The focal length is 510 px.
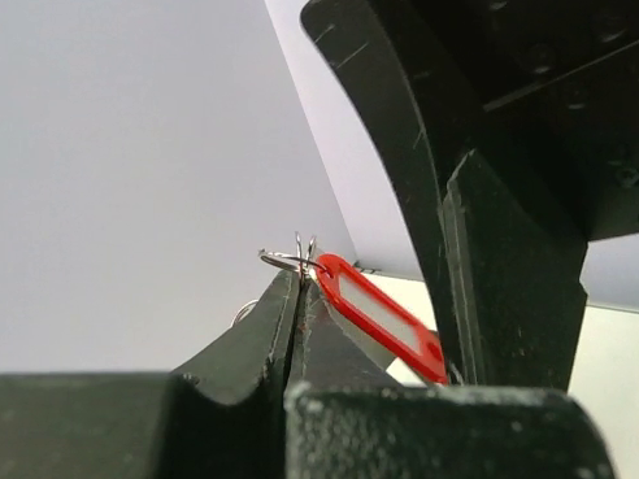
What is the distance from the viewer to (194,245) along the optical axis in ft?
2.719

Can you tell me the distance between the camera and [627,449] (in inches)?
20.58

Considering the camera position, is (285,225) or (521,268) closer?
(521,268)

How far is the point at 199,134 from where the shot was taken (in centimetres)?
82.3

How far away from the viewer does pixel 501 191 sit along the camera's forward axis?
111mm

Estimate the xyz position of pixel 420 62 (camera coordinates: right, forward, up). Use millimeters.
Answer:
(22, 110, 39)

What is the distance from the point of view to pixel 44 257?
2.206 ft

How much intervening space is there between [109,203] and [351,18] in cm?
68.7

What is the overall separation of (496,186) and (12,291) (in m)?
0.694

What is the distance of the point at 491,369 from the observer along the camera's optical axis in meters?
0.094

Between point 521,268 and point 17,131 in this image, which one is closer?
point 521,268

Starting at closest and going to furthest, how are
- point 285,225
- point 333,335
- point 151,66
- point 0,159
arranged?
point 333,335
point 0,159
point 151,66
point 285,225

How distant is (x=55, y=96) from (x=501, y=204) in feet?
2.311

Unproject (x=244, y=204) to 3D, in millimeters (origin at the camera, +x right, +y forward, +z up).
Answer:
(-131, 895, 62)

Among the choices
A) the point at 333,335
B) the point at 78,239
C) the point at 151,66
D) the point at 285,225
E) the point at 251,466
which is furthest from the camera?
the point at 285,225

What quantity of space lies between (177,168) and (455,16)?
0.734 meters

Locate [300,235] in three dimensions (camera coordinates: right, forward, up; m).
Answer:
(-0.036, 0.993, 0.008)

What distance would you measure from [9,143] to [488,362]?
699 millimetres

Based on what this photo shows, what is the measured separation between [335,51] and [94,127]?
2.216 feet

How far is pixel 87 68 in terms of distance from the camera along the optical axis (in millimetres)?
692

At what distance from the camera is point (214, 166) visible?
847 millimetres

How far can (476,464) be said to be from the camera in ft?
0.101

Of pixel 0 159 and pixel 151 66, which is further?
pixel 151 66
